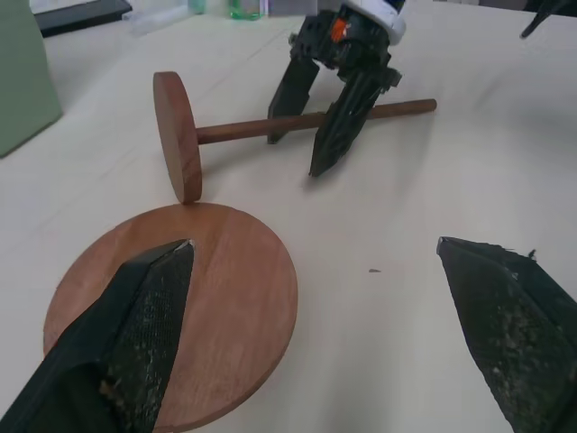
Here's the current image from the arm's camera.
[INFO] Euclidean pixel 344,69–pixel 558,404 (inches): 8.8
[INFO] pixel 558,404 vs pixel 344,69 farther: pixel 344,69
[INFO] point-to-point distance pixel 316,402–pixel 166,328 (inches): 4.8
